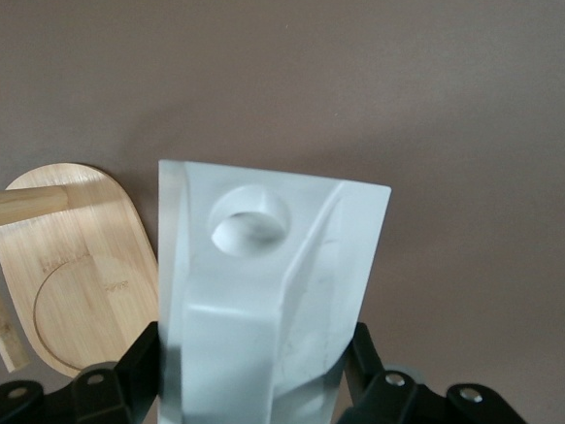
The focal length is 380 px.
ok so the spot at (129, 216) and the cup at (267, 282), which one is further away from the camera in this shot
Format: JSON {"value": "spot at (129, 216)"}
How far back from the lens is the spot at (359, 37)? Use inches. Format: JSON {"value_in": 15.1}
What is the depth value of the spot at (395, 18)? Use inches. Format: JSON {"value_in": 15.3}
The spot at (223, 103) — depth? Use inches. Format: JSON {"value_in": 14.7}
